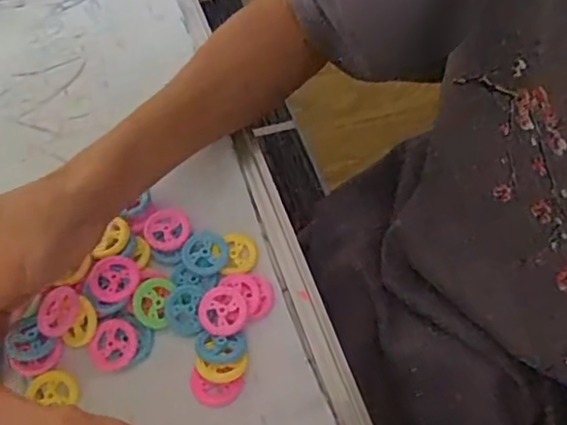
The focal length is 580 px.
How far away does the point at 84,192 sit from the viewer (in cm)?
31.5

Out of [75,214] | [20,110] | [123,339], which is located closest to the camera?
[75,214]

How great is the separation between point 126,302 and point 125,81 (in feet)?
0.621

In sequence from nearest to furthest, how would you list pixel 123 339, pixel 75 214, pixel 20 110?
pixel 75 214 → pixel 123 339 → pixel 20 110

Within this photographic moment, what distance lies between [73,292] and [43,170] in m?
0.113

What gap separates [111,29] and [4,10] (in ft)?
0.314

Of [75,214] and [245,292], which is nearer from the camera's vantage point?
[75,214]

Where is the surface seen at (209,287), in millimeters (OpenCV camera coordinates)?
(-46, 47, 364)

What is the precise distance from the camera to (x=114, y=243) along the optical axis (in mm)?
371

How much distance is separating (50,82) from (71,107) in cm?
3.2

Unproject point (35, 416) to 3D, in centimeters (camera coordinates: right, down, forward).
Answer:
(-10.0, 8.2, 23.3)

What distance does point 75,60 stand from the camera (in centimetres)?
46.0

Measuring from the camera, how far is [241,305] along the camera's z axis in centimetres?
35.4

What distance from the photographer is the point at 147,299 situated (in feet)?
1.162

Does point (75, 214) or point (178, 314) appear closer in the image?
point (75, 214)

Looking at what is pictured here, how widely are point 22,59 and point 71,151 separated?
0.100 meters

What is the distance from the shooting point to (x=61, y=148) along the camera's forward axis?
0.426 meters

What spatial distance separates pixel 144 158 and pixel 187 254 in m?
0.069

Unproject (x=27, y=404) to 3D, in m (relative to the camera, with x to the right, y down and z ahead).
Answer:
(-0.104, 0.078, 0.236)

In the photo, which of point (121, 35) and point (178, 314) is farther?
point (121, 35)

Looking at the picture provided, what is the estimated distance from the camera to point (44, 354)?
341mm

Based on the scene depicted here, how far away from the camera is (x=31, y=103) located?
44.0cm

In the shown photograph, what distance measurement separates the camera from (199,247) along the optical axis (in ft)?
1.239
